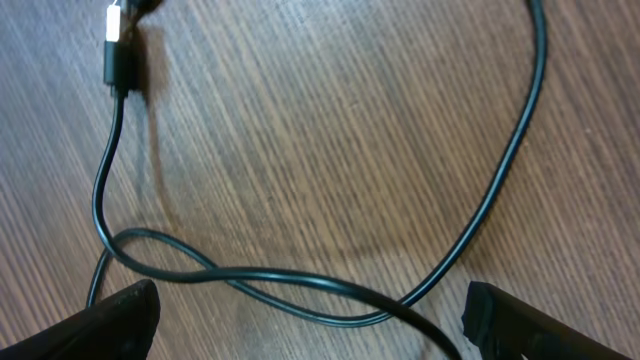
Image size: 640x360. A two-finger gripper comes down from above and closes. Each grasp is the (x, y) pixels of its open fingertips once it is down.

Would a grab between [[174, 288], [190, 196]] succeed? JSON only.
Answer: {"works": false, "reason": "misses"}

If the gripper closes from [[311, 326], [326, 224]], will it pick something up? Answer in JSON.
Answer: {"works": true}

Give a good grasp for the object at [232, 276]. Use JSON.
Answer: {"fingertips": [[305, 309], [314, 239]]}

